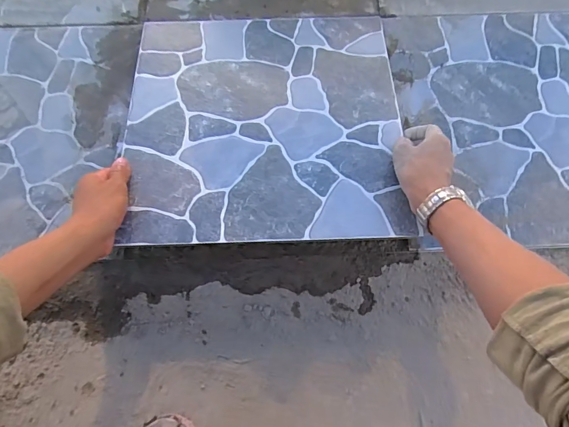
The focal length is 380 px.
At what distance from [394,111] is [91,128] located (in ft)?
1.538

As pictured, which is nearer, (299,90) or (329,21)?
(299,90)

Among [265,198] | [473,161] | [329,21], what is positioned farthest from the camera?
[329,21]

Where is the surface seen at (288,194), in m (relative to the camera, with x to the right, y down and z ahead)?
(0.005, -0.025, 0.502)

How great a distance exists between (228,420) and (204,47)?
1.852 ft

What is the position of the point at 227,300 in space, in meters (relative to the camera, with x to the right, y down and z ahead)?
(-0.080, 0.123, 0.529)

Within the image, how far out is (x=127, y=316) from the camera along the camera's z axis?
20.97 inches

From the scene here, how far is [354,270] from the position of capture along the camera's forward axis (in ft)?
1.761

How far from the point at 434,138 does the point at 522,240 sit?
215 mm

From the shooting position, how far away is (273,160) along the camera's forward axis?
523 millimetres

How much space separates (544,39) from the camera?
0.622 meters

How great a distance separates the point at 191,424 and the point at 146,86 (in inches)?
19.40

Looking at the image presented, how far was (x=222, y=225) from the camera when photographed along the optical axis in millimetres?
484

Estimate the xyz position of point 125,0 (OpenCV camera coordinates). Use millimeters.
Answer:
(-280, -375, 661)

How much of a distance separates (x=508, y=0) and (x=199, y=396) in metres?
0.805

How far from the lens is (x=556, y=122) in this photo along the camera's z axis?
1.905 feet

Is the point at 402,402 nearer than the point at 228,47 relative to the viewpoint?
Yes

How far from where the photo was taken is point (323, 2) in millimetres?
652

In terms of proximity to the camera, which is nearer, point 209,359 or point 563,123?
point 209,359

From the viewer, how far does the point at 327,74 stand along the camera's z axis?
0.586m

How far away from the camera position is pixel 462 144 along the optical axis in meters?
0.577

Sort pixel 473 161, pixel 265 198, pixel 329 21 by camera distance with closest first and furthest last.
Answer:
pixel 265 198 < pixel 473 161 < pixel 329 21

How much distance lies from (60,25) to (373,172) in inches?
23.31
